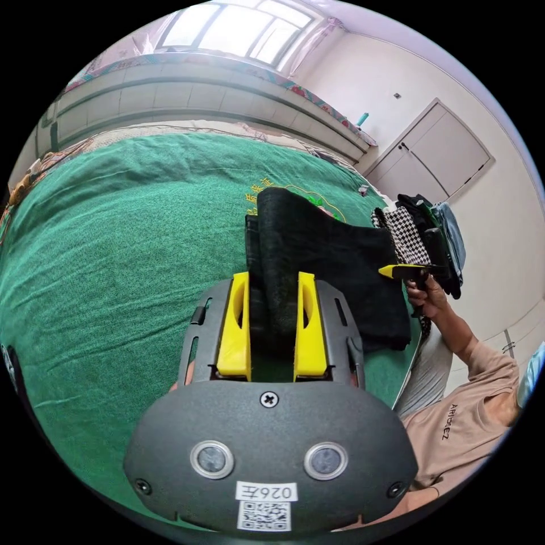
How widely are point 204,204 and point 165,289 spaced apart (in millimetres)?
145

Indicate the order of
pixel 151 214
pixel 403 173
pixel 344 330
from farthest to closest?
pixel 403 173 > pixel 151 214 > pixel 344 330

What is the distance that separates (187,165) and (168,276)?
23.8 cm

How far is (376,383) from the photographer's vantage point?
0.219m

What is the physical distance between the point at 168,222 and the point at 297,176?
36.3cm

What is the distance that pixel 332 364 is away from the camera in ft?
0.205

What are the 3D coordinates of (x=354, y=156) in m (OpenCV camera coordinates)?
(1.155, -1.744, 1.769)

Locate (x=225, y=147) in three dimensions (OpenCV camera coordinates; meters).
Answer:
(-0.120, -0.309, 0.298)

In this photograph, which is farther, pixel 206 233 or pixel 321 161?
pixel 321 161

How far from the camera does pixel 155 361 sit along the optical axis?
0.111 metres

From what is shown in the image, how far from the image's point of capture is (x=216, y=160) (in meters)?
0.272

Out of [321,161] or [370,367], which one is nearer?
[370,367]

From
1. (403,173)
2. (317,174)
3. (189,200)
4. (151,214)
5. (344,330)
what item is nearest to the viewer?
(344,330)

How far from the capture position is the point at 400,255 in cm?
44.8

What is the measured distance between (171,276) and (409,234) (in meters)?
0.805

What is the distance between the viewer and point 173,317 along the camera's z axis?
13.7 cm

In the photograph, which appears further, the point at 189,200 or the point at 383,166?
the point at 383,166

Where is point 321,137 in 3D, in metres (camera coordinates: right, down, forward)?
(0.490, -1.483, 1.287)

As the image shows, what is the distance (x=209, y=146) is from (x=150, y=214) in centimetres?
23.6

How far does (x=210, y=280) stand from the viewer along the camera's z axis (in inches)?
6.72

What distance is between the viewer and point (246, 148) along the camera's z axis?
1.092 feet

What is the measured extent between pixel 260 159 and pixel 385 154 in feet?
8.075

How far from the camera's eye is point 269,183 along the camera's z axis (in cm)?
32.4
